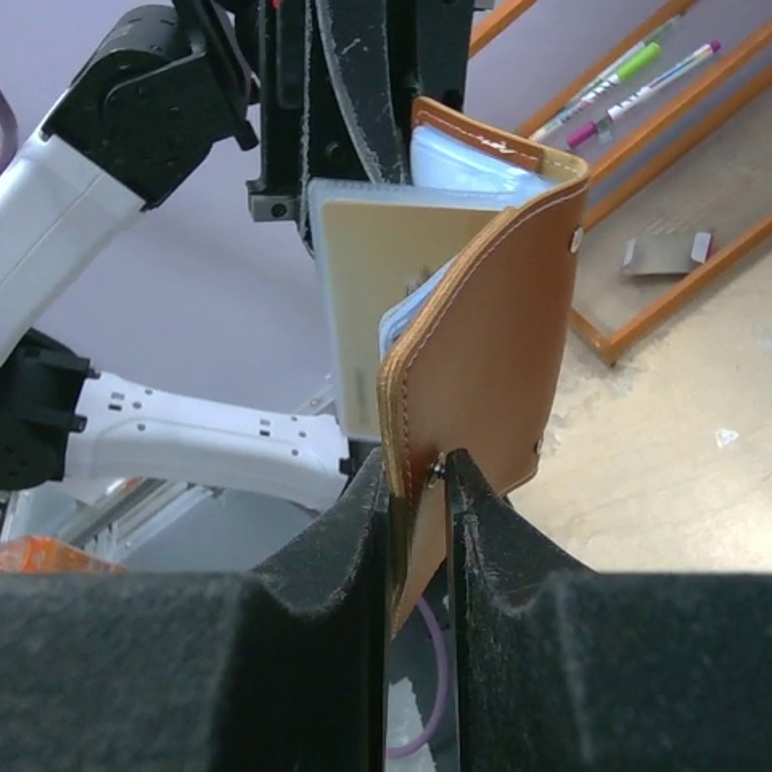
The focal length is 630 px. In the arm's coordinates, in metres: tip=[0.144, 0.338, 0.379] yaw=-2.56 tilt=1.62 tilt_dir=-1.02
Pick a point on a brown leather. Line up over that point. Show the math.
Brown leather: pixel (470, 377)
Going straight down, the gripper lands at: (756, 762)
Offset right in the picture ≈ 0.019 m (measured parallel to the ground, though from here the point appears left of the landing spot)
Offset up in the picture ≈ 0.012 m
Picture right, in the arm's axes = (cos(yaw), sin(yaw)) = (cos(-2.56), sin(-2.56)) = (-0.836, -0.549)
Picture up, in the arm's axes = (-sin(yaw), cos(yaw)) = (0.549, -0.836)
Move = offset right × picture right + offset up × picture up = 0.019 × (-0.836, -0.549) + 0.012 × (0.549, -0.836) = (-0.009, -0.020) m
New position = tip + move = (0.144, 0.338) + (-0.009, -0.020) = (0.135, 0.318) m
Distance to move = √((-0.009)² + (-0.020)²) = 0.022 m
Already lined up (within 0.02 m)? 0.022 ≥ 0.02, so no
